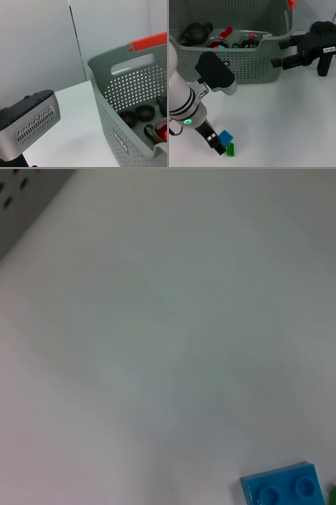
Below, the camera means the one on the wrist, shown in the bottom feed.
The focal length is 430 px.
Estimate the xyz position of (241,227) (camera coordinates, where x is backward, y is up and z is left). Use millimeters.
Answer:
(-215, 55, -37)

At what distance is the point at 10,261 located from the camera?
0.663ft

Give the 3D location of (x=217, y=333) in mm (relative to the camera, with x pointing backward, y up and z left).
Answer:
(-204, 2, -24)

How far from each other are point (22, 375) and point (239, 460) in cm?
10.6

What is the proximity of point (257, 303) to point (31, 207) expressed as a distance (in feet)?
0.368

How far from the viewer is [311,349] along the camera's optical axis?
0.675 feet

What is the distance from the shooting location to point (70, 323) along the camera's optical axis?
0.200m

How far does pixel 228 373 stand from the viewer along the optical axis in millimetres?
201

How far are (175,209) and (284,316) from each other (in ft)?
0.247

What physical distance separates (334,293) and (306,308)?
0.016 m

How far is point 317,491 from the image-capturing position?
18.3 cm

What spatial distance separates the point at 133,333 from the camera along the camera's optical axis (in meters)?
0.201

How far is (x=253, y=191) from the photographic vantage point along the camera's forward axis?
219 millimetres

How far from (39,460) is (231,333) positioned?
4.11 inches

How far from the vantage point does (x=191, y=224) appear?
0.701 ft

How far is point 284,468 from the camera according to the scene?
7.49 inches

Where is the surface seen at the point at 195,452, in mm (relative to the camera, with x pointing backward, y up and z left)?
(-193, -53, -12)

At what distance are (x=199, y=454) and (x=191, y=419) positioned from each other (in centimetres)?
1.6
